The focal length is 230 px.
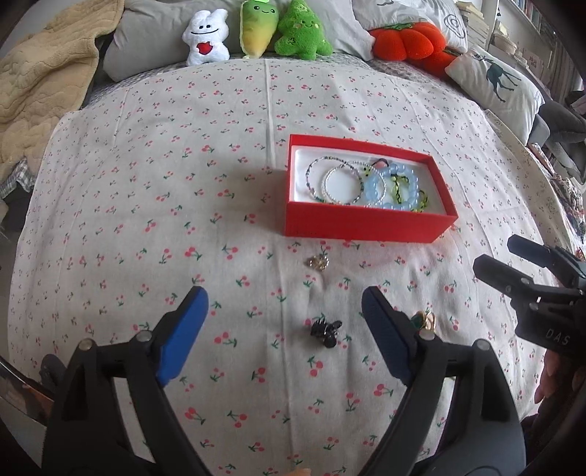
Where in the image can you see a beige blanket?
(40, 73)

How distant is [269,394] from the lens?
14.1 cm

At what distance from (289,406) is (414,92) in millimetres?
618

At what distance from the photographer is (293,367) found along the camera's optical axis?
15.6cm

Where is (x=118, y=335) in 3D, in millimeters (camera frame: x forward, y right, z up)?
(152, -156, -99)

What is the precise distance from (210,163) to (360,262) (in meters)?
0.21

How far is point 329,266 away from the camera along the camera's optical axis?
0.21 metres

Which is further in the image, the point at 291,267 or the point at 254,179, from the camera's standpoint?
the point at 254,179

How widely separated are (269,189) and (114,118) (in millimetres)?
374

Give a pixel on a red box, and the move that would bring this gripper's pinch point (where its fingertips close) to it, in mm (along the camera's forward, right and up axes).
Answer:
[366, 224], offset (68, 77, 40)

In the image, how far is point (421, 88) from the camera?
1.335 ft

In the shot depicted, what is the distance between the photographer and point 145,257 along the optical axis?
0.19m

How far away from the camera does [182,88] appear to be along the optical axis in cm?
32.8

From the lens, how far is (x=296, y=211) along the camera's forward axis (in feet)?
0.62

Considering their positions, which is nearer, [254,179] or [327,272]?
[327,272]

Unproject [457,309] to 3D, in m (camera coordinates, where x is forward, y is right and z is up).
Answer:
(0.177, 0.188, -0.085)

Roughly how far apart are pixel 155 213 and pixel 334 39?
705 millimetres

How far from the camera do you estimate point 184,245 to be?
20.4 centimetres

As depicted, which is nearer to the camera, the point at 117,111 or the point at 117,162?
the point at 117,162
